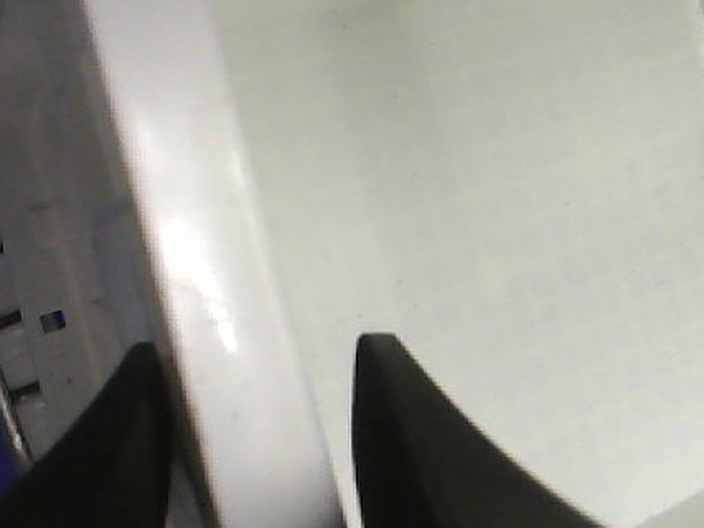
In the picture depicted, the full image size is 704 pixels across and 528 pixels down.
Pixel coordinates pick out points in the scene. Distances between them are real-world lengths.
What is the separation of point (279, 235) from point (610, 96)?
0.19 meters

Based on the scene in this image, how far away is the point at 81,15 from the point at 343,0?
9.74 inches

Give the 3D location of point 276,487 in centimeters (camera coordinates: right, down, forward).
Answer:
(-0.9, 2.5, 9.4)

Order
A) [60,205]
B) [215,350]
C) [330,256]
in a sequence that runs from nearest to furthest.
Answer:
[215,350] < [60,205] < [330,256]

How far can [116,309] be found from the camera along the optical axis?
0.13 meters

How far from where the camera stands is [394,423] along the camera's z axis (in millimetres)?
96

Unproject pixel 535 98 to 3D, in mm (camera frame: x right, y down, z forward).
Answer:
(84, -77, 385)

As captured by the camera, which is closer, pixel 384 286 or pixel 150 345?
pixel 150 345

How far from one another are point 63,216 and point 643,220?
0.32 m

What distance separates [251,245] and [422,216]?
0.857 feet

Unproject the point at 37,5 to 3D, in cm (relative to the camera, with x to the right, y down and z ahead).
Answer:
(-4.8, -4.0, 11.9)

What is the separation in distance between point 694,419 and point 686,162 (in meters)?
0.12

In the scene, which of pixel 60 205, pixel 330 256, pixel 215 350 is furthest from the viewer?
pixel 330 256

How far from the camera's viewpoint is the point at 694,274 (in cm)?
42.8

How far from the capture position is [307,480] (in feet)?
0.28

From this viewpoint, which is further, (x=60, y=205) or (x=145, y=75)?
(x=60, y=205)

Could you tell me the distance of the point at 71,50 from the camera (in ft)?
0.34

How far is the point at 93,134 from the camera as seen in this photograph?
10.5cm

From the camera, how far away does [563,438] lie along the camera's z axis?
0.38 metres

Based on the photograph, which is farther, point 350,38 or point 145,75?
point 350,38

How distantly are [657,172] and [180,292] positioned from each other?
1.216 feet

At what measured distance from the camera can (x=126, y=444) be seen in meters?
0.09

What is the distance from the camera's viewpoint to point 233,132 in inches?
3.86
